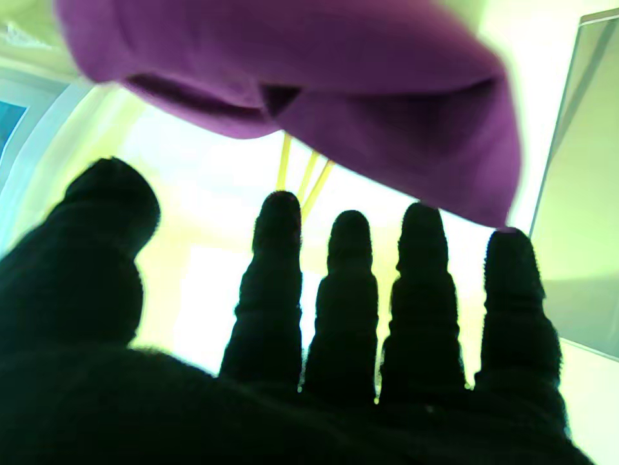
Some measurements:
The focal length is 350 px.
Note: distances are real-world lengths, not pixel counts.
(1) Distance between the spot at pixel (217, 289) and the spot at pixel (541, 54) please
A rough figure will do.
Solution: 55 centimeters
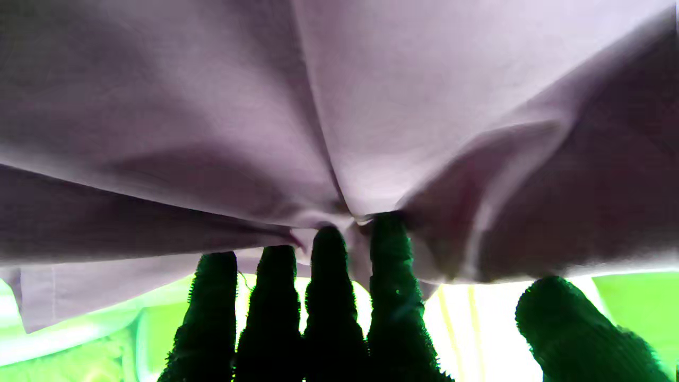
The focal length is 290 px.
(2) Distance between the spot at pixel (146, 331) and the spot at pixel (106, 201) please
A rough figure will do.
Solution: 41 centimeters
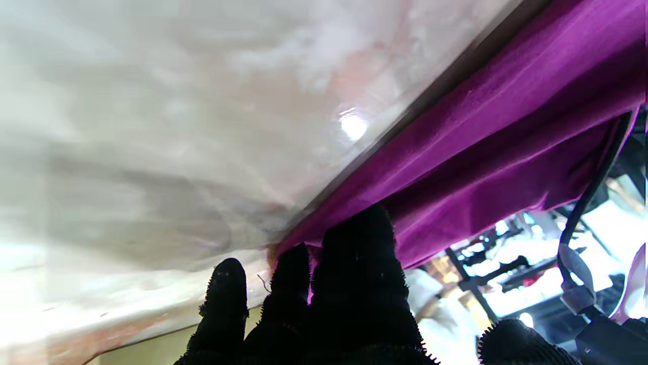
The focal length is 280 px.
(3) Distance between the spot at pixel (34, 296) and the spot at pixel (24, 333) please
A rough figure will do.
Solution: 5 centimeters
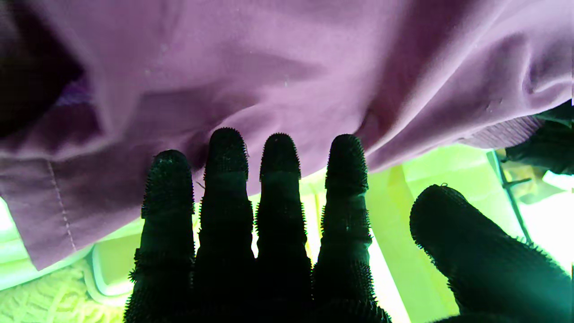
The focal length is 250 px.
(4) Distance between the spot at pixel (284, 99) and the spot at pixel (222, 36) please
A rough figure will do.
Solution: 5 centimeters
